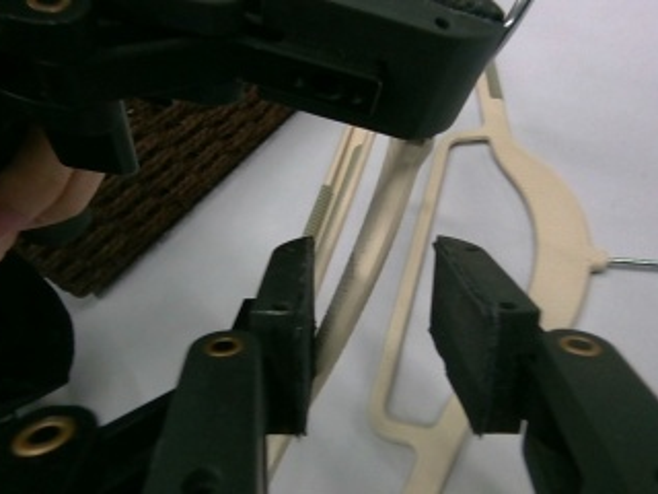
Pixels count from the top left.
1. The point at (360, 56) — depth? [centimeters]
~7.1 centimeters
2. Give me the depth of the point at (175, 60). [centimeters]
~6.9 centimeters
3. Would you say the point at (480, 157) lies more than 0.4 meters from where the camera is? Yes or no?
No
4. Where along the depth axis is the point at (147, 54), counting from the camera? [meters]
~0.067 meters
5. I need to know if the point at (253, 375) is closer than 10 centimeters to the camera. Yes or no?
Yes
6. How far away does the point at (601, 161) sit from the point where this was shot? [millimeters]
~187 millimeters
